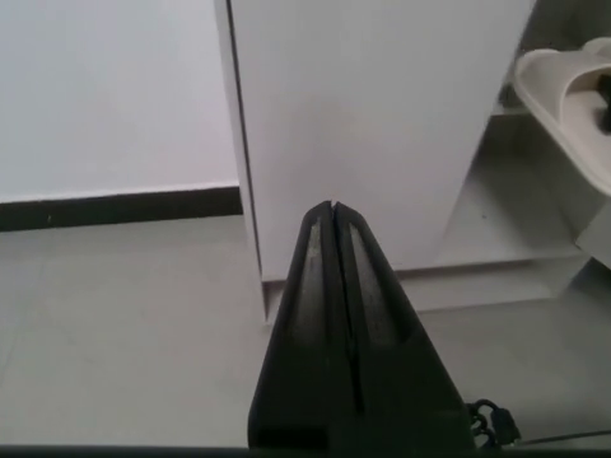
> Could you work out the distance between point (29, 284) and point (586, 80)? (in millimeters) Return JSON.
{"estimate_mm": 885}
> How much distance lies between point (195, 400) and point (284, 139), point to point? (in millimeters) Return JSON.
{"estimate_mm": 432}
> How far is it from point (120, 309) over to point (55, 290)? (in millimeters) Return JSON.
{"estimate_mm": 132}
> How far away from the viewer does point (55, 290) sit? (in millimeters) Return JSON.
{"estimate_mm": 730}
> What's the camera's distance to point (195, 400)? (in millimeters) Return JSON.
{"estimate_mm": 621}
